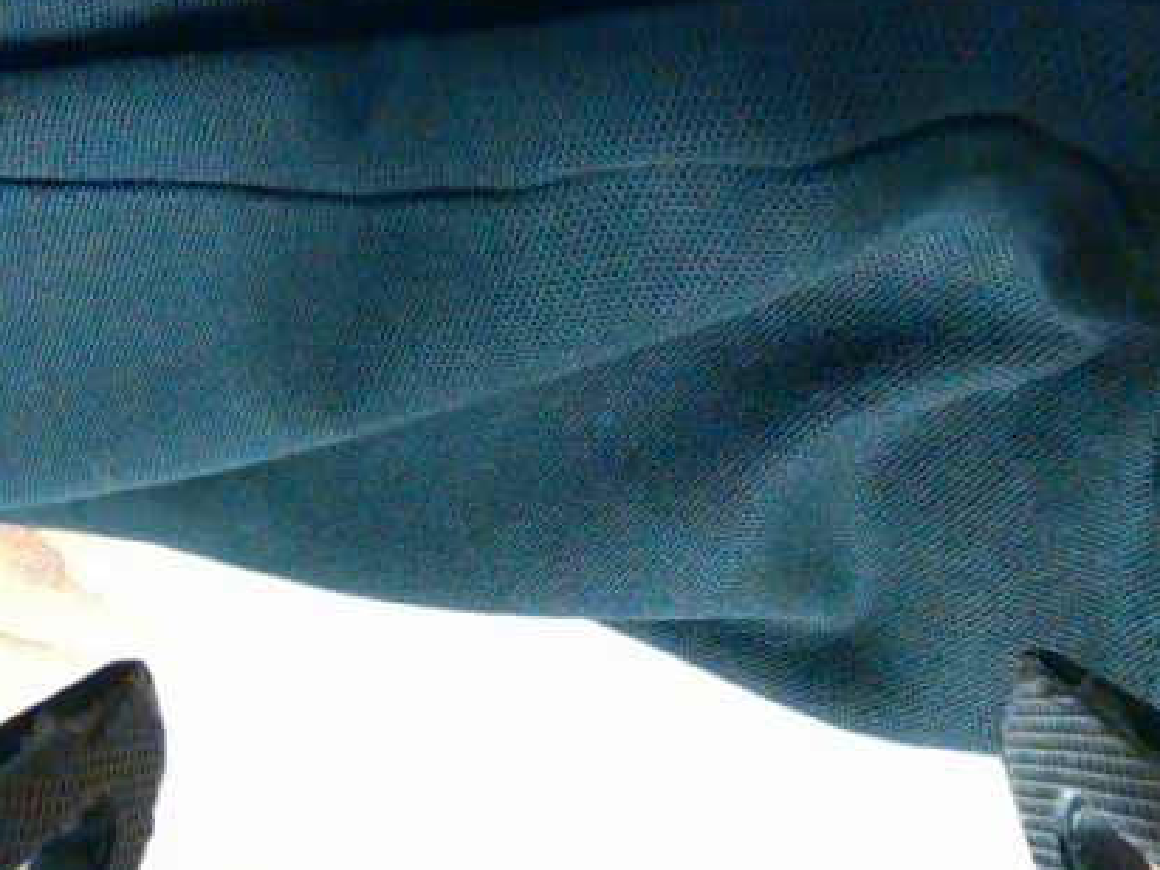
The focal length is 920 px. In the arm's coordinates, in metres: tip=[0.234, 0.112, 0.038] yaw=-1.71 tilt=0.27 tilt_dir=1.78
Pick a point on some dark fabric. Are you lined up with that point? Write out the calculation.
Dark fabric: at (179, 312)
Where the gripper would land: (653, 495)
Error right in the picture: about -0.067 m
Error up in the picture: about 0.024 m
Picture right, in the arm's axes = (cos(yaw), sin(yaw)) = (cos(-1.71), sin(-1.71)) = (-0.139, -0.990)
Picture up, in the arm's axes = (-sin(yaw), cos(yaw)) = (0.990, -0.139)
Move = error right * picture right + error up * picture up = -0.067 * (-0.139, -0.990) + 0.024 * (0.990, -0.139) = (0.033, 0.063) m
Goal = tip + move = (0.234, 0.112) + (0.033, 0.063) = (0.267, 0.175) m
Distance to move = sqrt(0.033^2 + 0.063^2) = 0.071 m
Lined up (within 0.02 m)? 0.071 >= 0.02, so no
